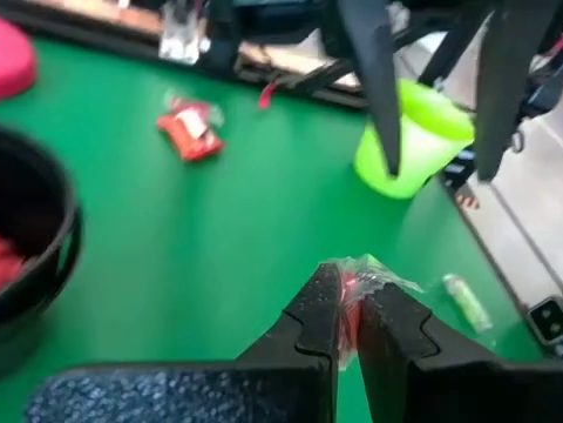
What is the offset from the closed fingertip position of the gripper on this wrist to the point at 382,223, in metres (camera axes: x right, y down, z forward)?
(0.113, -0.004, 0.377)

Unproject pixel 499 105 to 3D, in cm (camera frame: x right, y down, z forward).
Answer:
(7.2, -3.5, 12.1)

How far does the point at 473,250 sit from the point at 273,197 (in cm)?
29.1

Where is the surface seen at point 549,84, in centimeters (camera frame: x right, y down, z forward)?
(51.3, -24.4, 68.4)

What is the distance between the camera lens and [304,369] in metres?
0.035

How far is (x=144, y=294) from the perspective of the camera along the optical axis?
1.049 feet

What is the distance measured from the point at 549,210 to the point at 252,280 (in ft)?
9.664

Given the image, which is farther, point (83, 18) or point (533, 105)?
point (533, 105)

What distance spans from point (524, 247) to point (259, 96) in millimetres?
2205

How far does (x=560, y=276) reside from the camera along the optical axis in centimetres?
205.7

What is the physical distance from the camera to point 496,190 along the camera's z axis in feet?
8.256

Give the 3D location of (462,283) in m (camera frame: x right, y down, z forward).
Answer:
(0.220, 0.087, 0.442)

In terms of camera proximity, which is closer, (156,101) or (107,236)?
(107,236)

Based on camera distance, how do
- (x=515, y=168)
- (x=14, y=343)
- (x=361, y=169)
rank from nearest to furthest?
(x=14, y=343) < (x=361, y=169) < (x=515, y=168)

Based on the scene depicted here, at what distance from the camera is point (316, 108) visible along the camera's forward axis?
0.637m

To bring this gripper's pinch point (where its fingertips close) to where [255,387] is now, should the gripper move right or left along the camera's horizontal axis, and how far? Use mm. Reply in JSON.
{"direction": "left", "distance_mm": 21}

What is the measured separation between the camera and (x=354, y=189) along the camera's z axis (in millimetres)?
516

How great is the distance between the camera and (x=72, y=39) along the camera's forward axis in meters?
0.525

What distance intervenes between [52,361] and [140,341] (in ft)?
0.182

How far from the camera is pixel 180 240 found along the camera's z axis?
0.368 m

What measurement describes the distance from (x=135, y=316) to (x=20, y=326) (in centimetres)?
10.6

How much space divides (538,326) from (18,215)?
52.9 centimetres

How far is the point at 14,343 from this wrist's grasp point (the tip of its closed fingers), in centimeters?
21.7

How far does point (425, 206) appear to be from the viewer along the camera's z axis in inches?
21.55

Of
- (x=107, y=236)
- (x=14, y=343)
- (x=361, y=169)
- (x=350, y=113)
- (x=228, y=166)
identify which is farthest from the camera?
(x=350, y=113)

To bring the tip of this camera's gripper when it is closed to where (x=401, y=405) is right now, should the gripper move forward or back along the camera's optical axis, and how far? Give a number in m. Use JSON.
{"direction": "back", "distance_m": 0.048}
